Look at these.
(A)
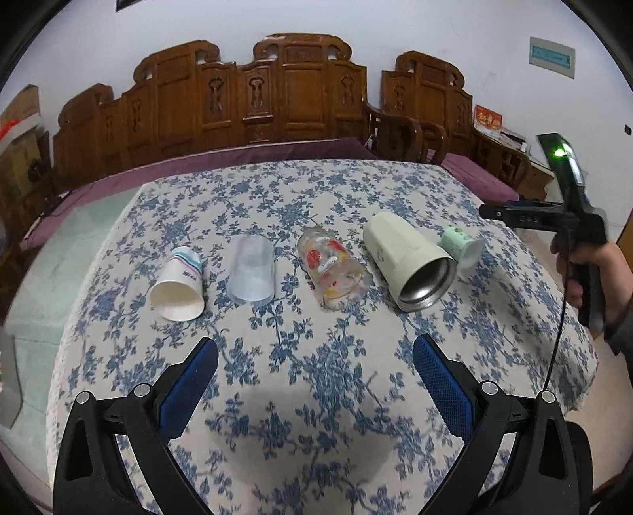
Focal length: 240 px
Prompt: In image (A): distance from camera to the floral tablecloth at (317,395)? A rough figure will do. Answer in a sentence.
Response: The floral tablecloth at (317,395) is at a depth of 23 cm.

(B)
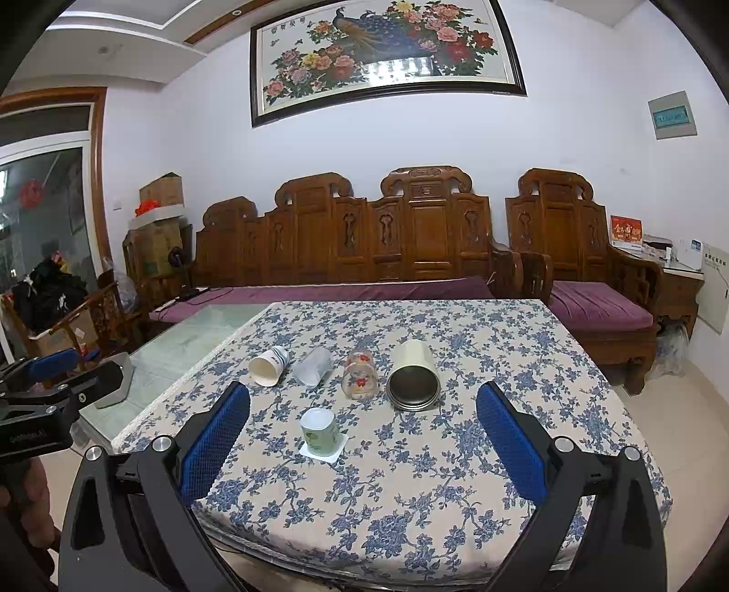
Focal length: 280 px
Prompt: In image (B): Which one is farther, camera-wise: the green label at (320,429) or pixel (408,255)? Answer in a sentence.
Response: Comparing pixel (408,255) and the green label at (320,429), the more distant object is pixel (408,255).

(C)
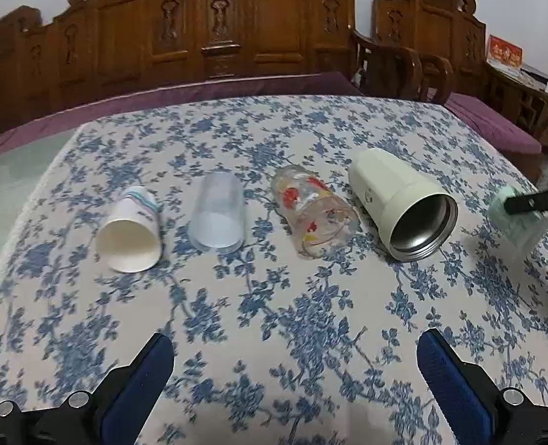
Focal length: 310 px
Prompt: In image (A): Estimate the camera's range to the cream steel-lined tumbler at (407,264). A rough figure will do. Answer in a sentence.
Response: In camera coordinates, the cream steel-lined tumbler at (407,264) has a depth of 26 cm.

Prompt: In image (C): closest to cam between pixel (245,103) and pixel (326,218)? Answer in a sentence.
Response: Comparing how far pixel (245,103) and pixel (326,218) are from the camera, the nearer is pixel (326,218).

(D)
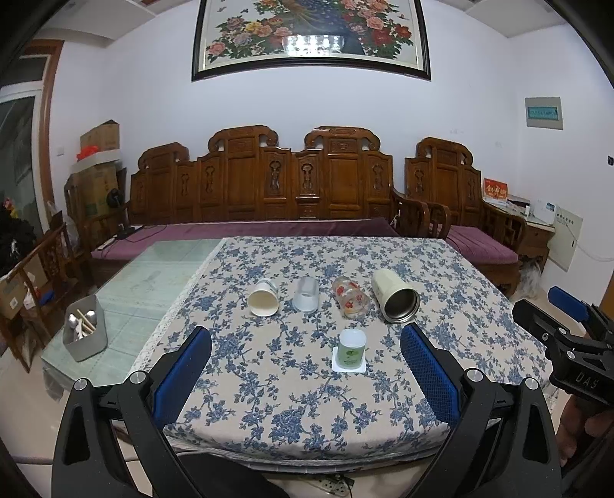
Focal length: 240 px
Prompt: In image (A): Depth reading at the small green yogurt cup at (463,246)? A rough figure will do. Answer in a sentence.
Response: Measured from the camera, the small green yogurt cup at (463,246) is 34 cm away.

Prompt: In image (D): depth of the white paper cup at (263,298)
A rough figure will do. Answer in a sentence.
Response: Along the camera's viewing axis, the white paper cup at (263,298) is 52 cm out.

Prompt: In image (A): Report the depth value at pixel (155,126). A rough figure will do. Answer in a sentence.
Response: Looking through the camera, pixel (155,126) is about 95 cm away.

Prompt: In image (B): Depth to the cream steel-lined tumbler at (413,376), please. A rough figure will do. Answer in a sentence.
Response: The estimated depth of the cream steel-lined tumbler at (413,376) from the camera is 48 cm.

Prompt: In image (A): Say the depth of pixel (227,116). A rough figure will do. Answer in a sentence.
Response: The z-distance from the camera to pixel (227,116) is 103 cm.

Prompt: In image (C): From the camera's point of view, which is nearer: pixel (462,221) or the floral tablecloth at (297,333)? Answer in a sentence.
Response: For pixel (462,221) versus the floral tablecloth at (297,333), closer to the camera is the floral tablecloth at (297,333).

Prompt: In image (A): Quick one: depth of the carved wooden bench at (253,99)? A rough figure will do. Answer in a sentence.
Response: Along the camera's viewing axis, the carved wooden bench at (253,99) is 101 cm out.

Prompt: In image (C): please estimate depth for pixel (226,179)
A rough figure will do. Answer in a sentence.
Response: The estimated depth of pixel (226,179) from the camera is 34 cm.

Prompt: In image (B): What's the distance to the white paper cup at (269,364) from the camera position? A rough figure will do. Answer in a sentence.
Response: Seen from the camera, the white paper cup at (269,364) lies at a depth of 55 cm.

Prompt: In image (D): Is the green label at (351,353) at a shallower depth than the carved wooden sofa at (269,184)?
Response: Yes

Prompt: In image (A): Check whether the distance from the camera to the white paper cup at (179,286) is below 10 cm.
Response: No

